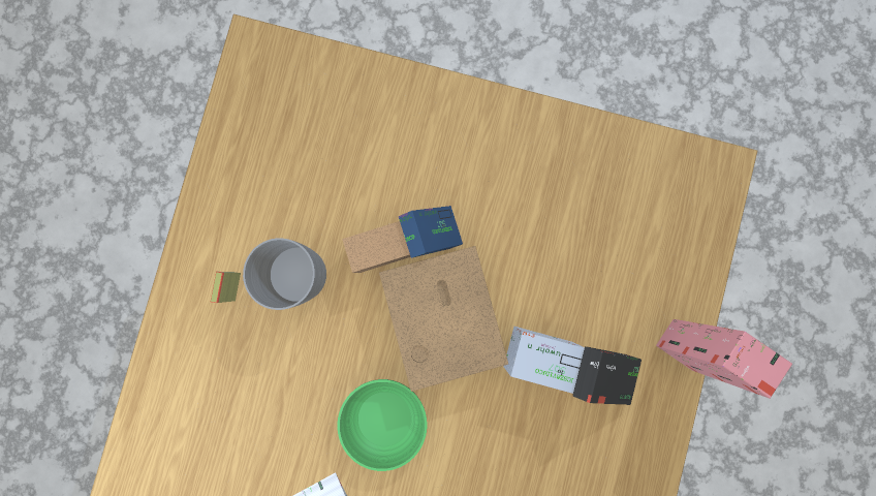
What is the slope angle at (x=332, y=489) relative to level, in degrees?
15

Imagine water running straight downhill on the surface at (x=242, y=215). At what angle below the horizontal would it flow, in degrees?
0

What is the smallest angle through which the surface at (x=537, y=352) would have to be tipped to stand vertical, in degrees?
90

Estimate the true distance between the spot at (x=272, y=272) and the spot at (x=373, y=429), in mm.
237

